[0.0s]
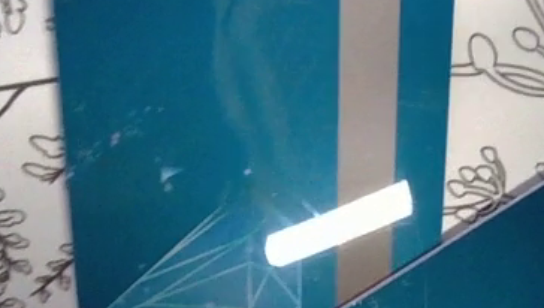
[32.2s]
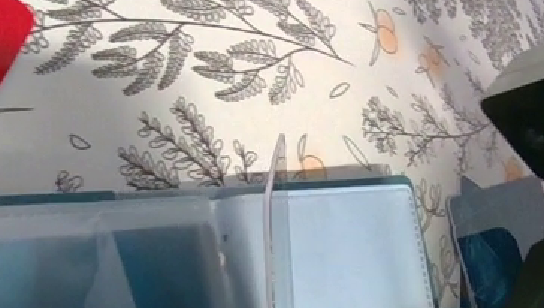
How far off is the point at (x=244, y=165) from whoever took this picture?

That's 15.3 centimetres.

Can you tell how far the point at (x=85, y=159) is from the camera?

The point at (x=85, y=159) sits about 12.3 centimetres away.

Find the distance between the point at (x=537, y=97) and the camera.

Roughly 19.9 centimetres.

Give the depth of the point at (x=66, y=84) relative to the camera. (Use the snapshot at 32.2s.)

12.4 centimetres or so.

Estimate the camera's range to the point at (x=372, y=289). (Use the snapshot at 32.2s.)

15.2 centimetres.

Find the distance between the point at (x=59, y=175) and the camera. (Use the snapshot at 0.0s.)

Roughly 8.4 centimetres.

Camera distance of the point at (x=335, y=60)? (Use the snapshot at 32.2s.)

19.2 centimetres.

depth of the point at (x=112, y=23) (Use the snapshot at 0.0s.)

The point at (x=112, y=23) sits about 8.3 centimetres away.

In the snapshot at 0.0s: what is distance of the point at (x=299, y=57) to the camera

9.0 centimetres from the camera.

